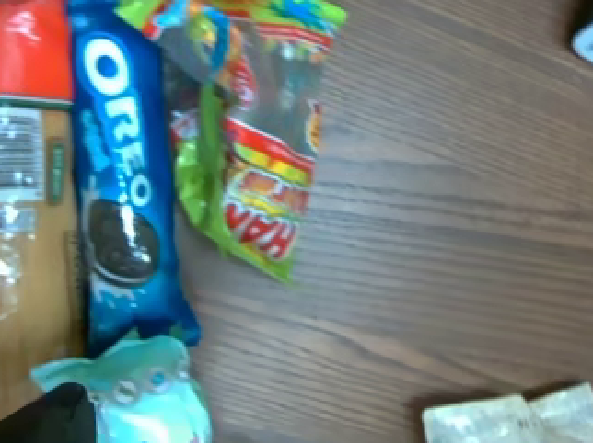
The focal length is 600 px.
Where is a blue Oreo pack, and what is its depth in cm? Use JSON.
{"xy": [116, 114], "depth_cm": 30.3}
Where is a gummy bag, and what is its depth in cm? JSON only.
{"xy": [244, 34], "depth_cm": 29.3}
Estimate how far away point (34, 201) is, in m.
0.284
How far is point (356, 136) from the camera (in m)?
0.376
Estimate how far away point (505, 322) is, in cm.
40.3
